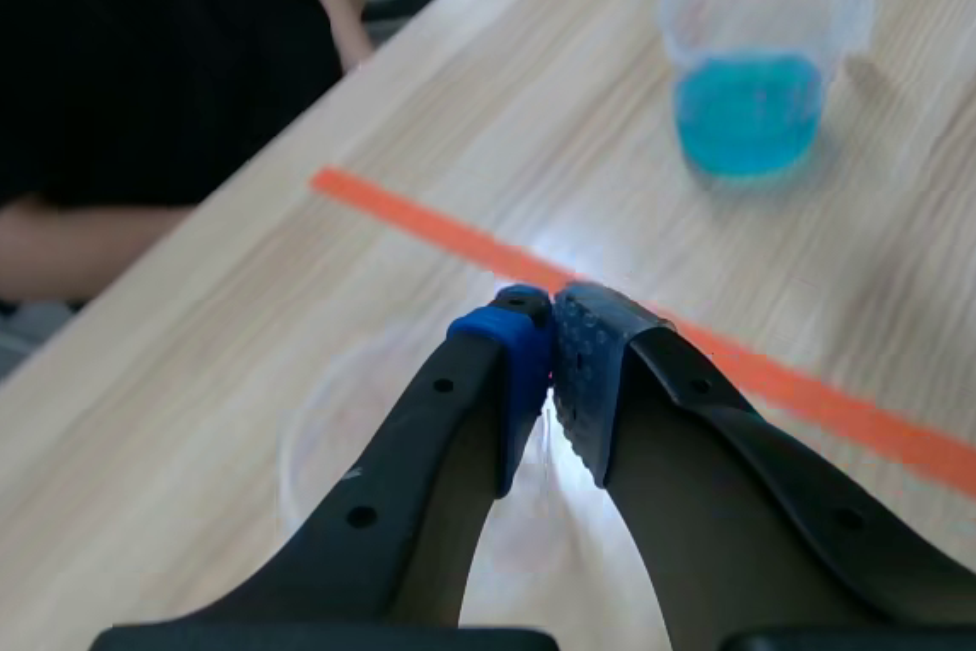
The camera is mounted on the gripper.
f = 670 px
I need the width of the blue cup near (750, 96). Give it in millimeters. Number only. 73
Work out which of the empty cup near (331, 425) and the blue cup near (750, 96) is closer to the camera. empty cup
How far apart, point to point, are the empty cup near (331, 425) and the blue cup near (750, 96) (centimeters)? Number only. 24.2
